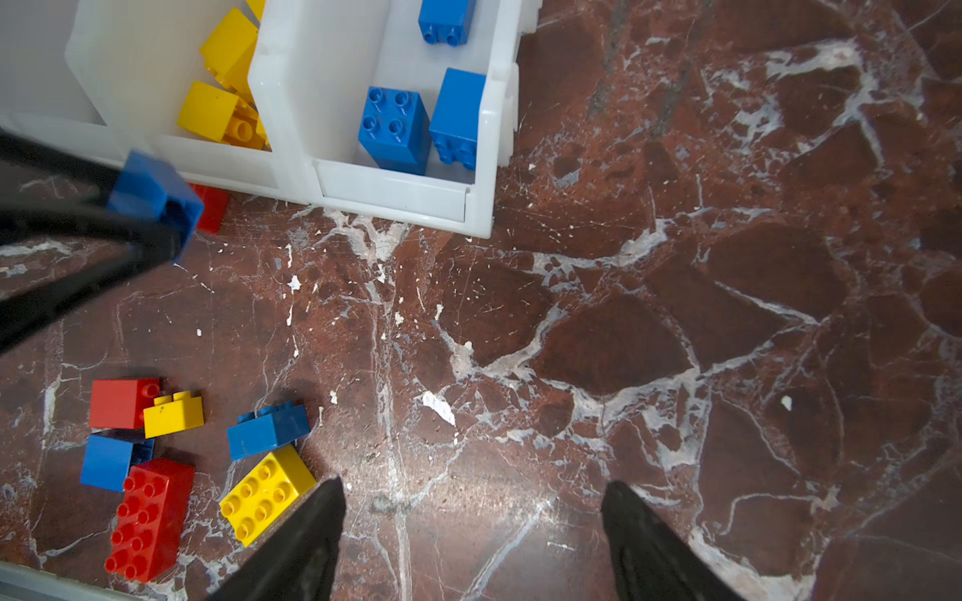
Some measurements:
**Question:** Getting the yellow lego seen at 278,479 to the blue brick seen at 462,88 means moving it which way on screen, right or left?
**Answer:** right

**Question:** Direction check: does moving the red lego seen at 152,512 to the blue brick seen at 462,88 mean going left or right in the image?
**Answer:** right

